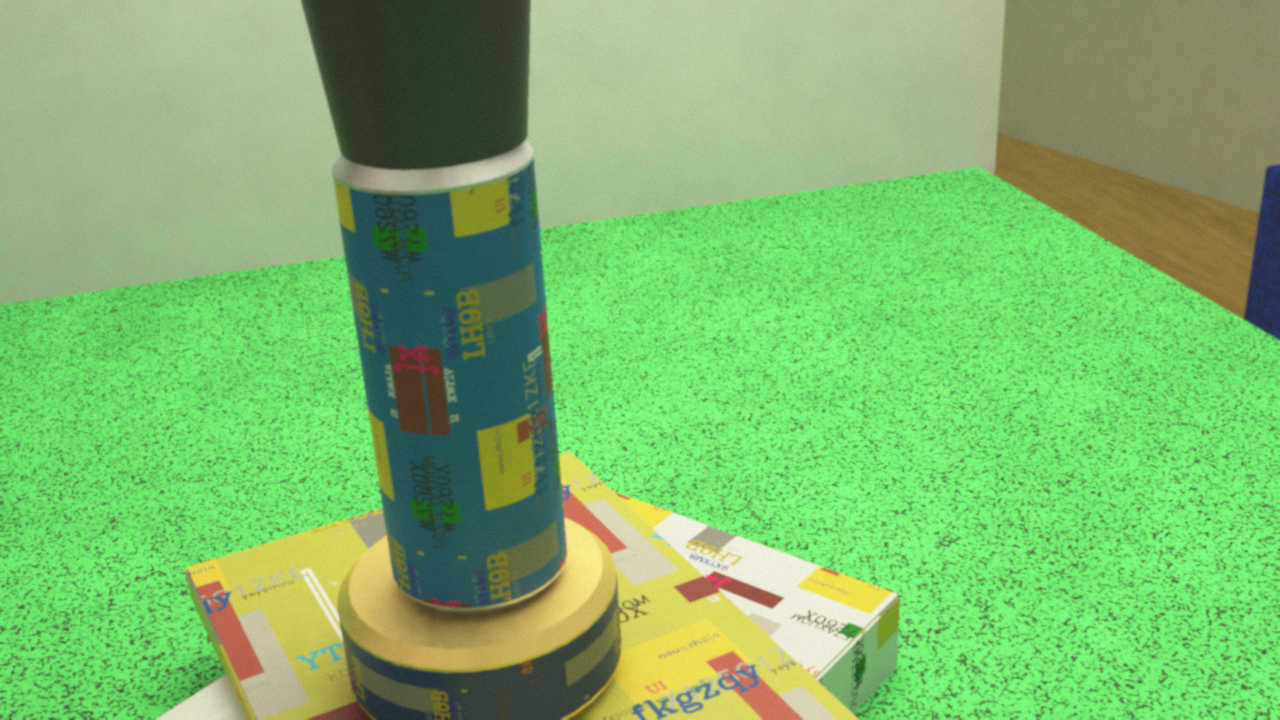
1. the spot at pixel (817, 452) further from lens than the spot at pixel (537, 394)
Yes
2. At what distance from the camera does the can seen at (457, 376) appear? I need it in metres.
0.367
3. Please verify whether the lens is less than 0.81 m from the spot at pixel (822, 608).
Yes
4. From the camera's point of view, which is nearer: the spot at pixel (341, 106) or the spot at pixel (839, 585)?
spot at pixel (341, 106)
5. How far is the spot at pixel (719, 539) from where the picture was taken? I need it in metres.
0.520
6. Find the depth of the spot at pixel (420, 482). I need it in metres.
0.383
